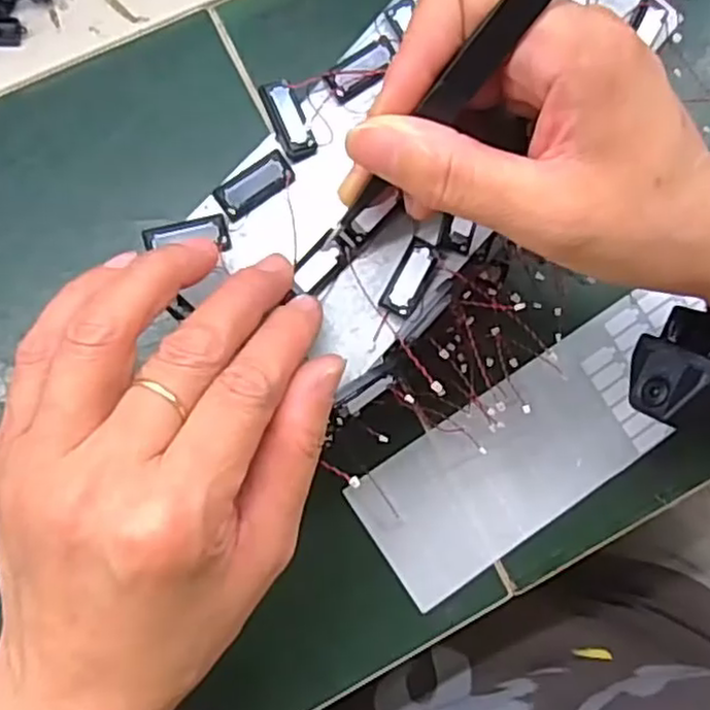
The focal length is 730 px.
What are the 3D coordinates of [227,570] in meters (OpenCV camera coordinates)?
(-0.035, 0.060, 0.210)

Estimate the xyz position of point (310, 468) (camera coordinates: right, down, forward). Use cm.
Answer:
(-1.3, 3.4, 22.3)

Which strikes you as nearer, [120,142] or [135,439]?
[135,439]

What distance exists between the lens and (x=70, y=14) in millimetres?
331

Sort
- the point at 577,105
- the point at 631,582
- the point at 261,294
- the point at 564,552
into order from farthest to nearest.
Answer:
the point at 631,582 > the point at 564,552 > the point at 261,294 > the point at 577,105

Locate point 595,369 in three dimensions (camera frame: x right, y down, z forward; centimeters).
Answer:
(10.9, 0.6, 32.6)

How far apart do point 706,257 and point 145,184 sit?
23.6cm

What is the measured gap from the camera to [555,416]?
32.5 cm

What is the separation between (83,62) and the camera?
0.33 metres

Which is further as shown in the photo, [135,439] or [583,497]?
[583,497]

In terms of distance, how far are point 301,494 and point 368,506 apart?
0.334 feet

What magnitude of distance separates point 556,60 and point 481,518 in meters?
0.20

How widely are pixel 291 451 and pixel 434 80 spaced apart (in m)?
0.11

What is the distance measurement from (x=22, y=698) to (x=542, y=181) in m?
0.20

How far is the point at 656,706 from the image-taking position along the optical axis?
29.0cm

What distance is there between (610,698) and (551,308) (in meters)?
0.17

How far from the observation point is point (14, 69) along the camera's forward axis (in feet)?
1.08

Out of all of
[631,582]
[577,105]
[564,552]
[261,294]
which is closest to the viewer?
[577,105]

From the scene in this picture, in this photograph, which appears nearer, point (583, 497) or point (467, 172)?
point (467, 172)

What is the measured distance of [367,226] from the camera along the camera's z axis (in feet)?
0.81

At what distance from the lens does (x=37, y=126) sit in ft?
1.07

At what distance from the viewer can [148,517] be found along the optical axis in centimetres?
18.1

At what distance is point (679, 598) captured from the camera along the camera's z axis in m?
0.51
